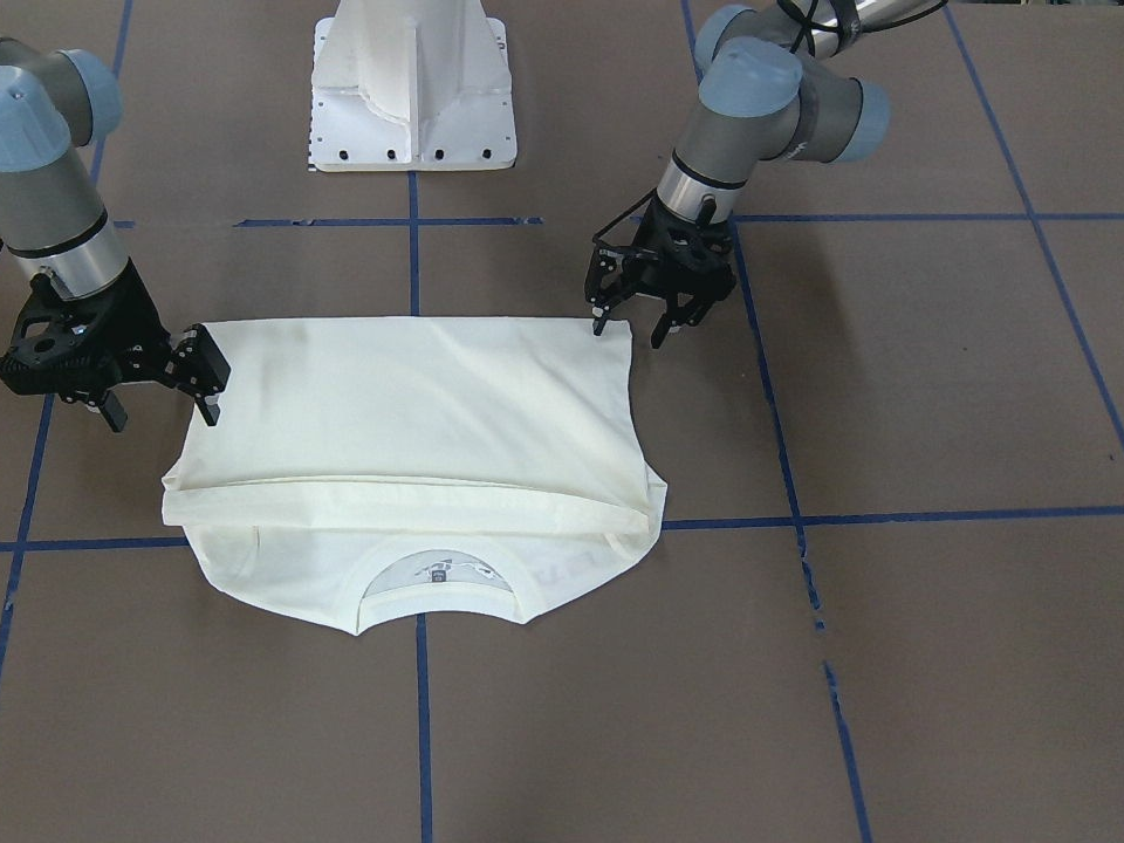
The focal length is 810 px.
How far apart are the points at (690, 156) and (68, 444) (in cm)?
69.0
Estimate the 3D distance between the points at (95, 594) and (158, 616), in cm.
6.8
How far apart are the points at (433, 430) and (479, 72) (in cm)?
49.7
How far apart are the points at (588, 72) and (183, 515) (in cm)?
80.4
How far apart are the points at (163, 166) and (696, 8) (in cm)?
79.1
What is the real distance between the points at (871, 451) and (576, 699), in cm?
43.0
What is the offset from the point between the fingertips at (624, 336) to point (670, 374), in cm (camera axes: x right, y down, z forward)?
5.2, 4.3, 0.1
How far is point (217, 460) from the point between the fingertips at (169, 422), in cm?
8.2
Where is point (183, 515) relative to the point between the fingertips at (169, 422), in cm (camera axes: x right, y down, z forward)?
0.4, 9.1, 2.6
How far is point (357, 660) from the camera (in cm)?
77.8
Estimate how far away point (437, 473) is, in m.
0.84
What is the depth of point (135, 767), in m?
0.73
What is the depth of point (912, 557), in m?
0.85
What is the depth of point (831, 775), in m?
0.75
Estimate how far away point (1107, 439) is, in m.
0.92
